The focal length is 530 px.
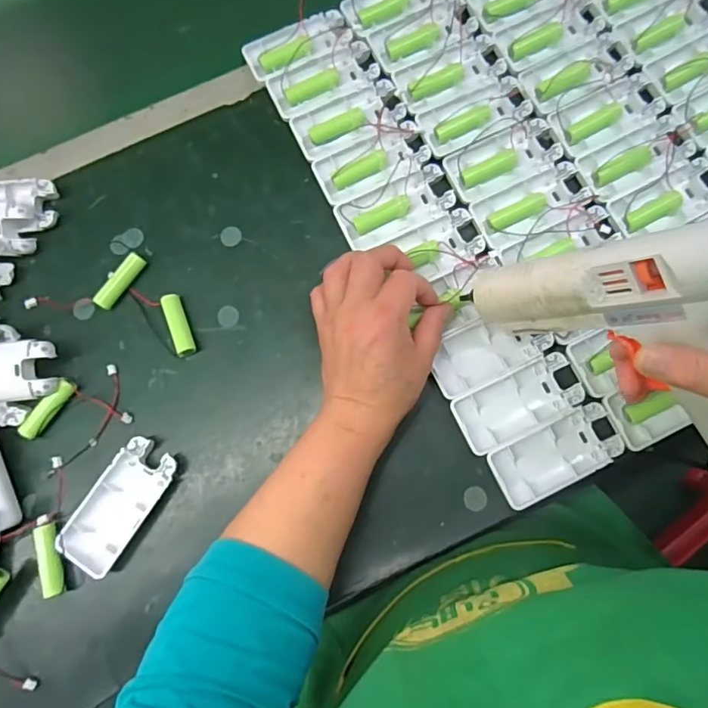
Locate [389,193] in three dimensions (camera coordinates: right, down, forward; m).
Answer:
(0.030, -0.134, 0.434)

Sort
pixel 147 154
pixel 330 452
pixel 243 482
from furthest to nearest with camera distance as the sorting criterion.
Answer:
1. pixel 147 154
2. pixel 243 482
3. pixel 330 452

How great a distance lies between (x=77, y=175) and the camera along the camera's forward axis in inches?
18.46

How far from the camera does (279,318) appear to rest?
435 millimetres

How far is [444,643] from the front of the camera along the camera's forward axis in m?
0.29

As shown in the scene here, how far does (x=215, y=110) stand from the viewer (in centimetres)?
47.3

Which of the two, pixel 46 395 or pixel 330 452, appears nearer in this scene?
pixel 330 452

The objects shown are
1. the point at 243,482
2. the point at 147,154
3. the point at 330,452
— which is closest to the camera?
the point at 330,452

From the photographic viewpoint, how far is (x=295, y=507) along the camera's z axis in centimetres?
34.3

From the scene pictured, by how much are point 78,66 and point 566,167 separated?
0.53 meters

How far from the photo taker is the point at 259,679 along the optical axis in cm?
31.7

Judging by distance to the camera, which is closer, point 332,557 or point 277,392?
point 332,557

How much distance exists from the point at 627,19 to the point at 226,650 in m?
0.58

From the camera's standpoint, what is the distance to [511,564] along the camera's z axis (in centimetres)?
40.0

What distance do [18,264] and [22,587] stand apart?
0.832 ft

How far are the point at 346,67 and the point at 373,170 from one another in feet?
0.34

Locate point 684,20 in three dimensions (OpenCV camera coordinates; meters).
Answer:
(0.301, -0.305, 0.454)

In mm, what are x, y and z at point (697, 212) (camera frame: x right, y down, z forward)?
(284, -117, 420)

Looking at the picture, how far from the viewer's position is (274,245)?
1.475 ft

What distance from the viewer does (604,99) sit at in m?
0.44

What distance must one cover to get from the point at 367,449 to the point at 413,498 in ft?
0.23

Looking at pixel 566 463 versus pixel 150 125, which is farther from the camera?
pixel 150 125

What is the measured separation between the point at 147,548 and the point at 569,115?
1.604 feet
